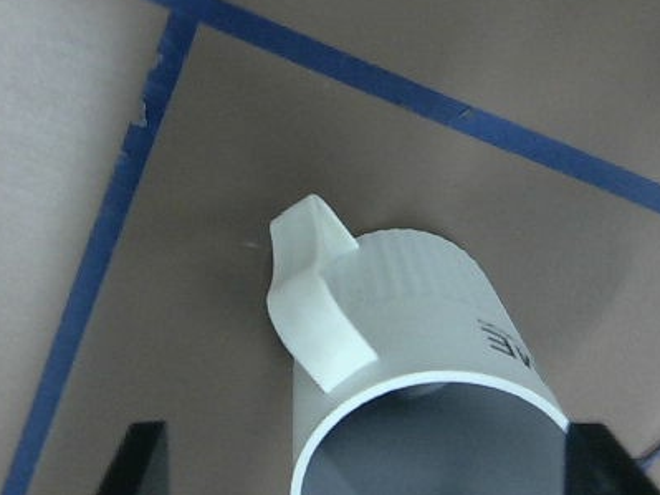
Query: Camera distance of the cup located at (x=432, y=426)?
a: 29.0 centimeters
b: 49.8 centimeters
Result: a
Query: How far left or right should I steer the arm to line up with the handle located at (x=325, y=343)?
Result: Left by 0.7 centimeters.
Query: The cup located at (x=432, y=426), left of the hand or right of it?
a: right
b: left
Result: a
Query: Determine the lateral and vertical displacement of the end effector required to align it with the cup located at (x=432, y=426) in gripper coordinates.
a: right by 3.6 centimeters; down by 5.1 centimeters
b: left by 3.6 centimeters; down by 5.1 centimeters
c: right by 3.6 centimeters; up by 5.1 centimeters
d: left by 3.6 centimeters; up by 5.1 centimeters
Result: a
